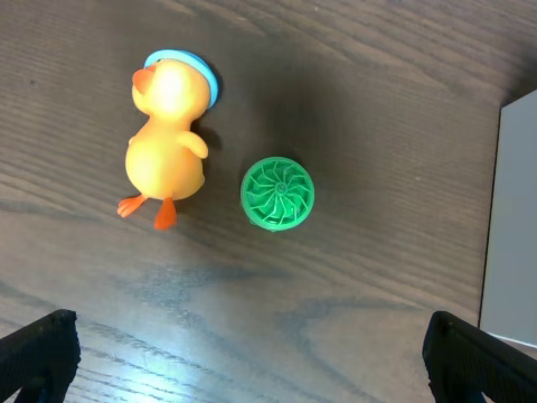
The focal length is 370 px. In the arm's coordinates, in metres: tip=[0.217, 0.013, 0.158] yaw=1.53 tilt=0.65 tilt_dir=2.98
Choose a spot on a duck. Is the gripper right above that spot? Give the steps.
Duck: at (175, 85)
Going straight down, the gripper lands at: (221, 293)
Gap right in the image ≈ -0.035 m
Gap up in the image ≈ 0.134 m
Image right, in the arm's axes = (cos(yaw), sin(yaw)) = (cos(1.53), sin(1.53)) = (0.041, 0.999)
Image up, in the arm's axes = (-sin(yaw), cos(yaw)) = (-0.999, 0.041)
Move = gap right * image right + gap up * image up = -0.035 * (0.041, 0.999) + 0.134 * (-0.999, 0.041) = (-0.135, -0.029) m
Target = tip + move = (0.217, 0.013) + (-0.135, -0.029) = (0.082, -0.016) m
Length of the move = sqrt((-0.135)^2 + (-0.029)^2) = 0.138 m
Lined up (within 0.02 m)? 0.138 >= 0.02, so no
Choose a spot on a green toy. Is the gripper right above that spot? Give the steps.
Green toy: at (278, 185)
Going straight down, the gripper lands at: (221, 293)
Gap right in the image ≈ 0.036 m
Gap up in the image ≈ 0.074 m
Image right, in the arm's axes = (cos(yaw), sin(yaw)) = (cos(1.53), sin(1.53)) = (0.041, 0.999)
Image up, in the arm's axes = (-sin(yaw), cos(yaw)) = (-0.999, 0.041)
Move = gap right * image right + gap up * image up = 0.036 * (0.041, 0.999) + 0.074 * (-0.999, 0.041) = (-0.072, 0.039) m
Target = tip + move = (0.217, 0.013) + (-0.072, 0.039) = (0.145, 0.052) m
Length of the move = sqrt((-0.072)^2 + 0.039^2) = 0.082 m
Lined up (within 0.02 m)? 0.082 >= 0.02, so no
